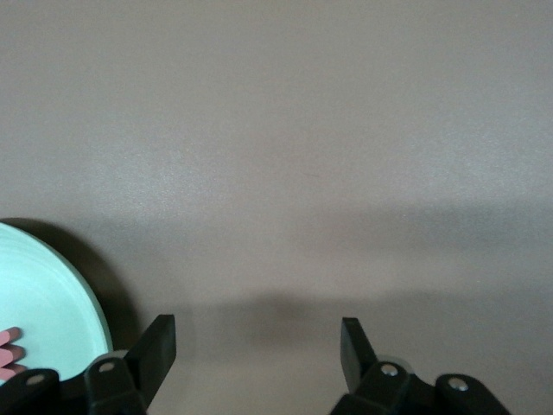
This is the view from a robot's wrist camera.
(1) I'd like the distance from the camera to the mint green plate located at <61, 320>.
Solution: 231 millimeters
